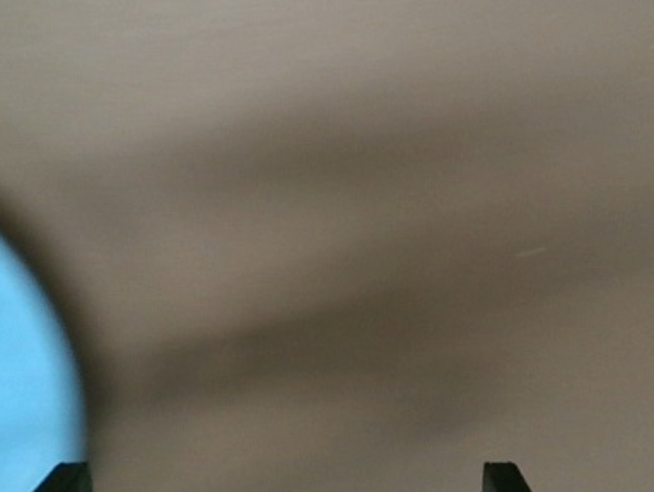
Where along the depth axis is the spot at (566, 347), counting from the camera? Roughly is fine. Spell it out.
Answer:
twenty-six centimetres
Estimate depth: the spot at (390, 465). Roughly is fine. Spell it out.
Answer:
twenty-seven centimetres
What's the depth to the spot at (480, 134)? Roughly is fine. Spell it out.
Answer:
twenty-three centimetres
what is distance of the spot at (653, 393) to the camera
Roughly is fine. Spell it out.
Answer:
twenty-seven centimetres
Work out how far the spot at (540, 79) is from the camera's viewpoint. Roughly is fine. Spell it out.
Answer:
twenty-three centimetres
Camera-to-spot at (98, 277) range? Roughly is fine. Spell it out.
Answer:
twenty-four centimetres
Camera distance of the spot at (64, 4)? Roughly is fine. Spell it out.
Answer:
twenty-one centimetres
